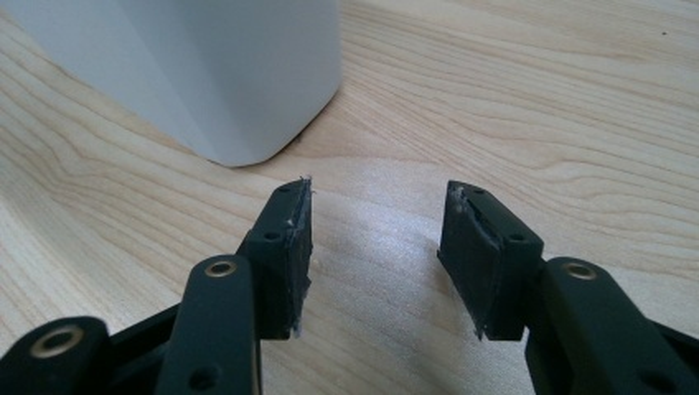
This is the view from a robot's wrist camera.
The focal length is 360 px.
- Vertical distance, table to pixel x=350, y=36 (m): 0.000
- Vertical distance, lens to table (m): 0.108
